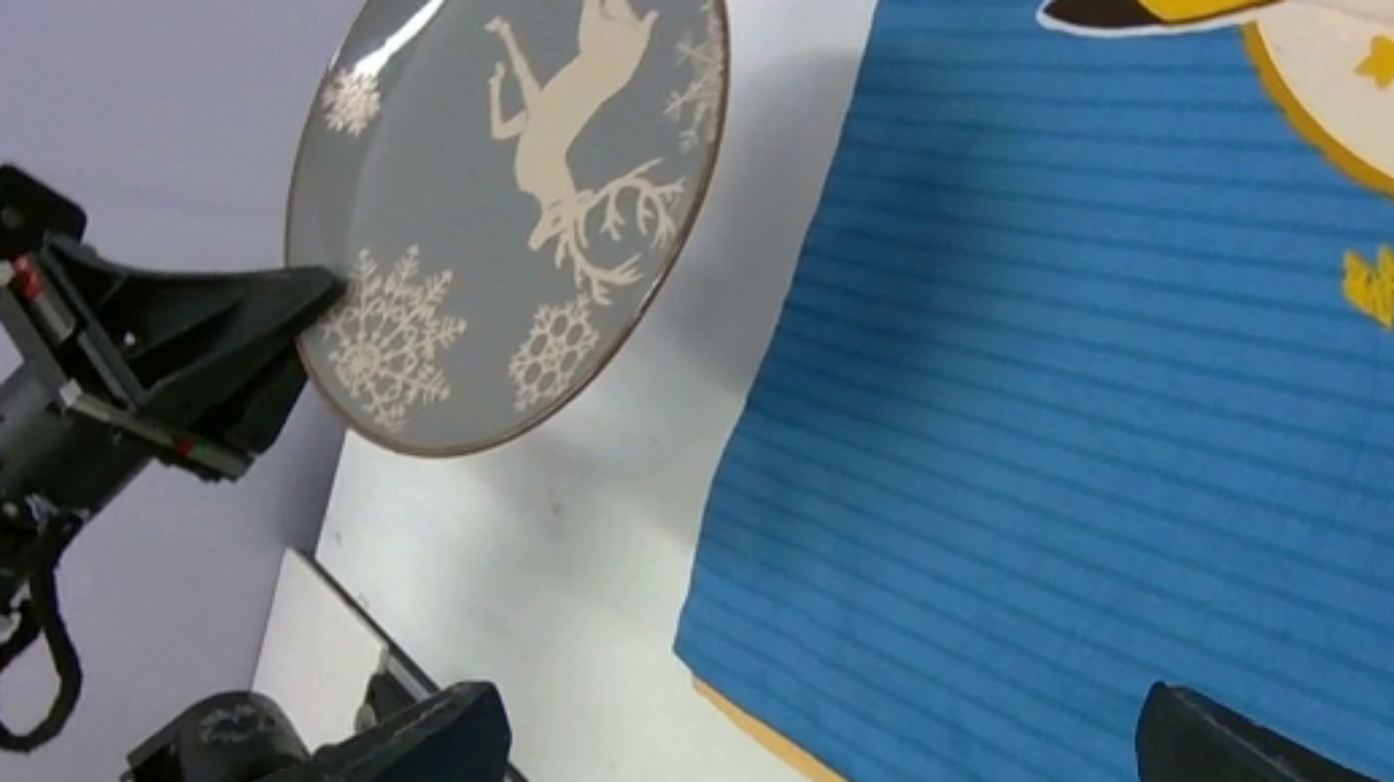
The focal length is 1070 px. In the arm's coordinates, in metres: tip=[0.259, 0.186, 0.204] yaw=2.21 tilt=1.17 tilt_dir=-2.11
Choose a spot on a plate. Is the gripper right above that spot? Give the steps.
Plate: pixel (516, 122)
Spot straight below the gripper: (1308, 706)
Gap right in the image ≈ -0.202 m
Gap up in the image ≈ 0.200 m
Image right, in the arm's axes = (cos(yaw), sin(yaw)) = (cos(2.21), sin(2.21)) = (-0.597, 0.803)
Image up, in the arm's axes = (-sin(yaw), cos(yaw)) = (-0.803, -0.597)
Move = gap right × image right + gap up × image up = -0.202 × (-0.597, 0.803) + 0.200 × (-0.803, -0.597) = (-0.040, -0.282) m
Target = tip + move = (0.259, 0.186) + (-0.040, -0.282) = (0.219, -0.096) m
Distance to move = √((-0.040)² + (-0.282)²) = 0.285 m
Lined up (within 0.02 m)? 0.285 ≥ 0.02, so no
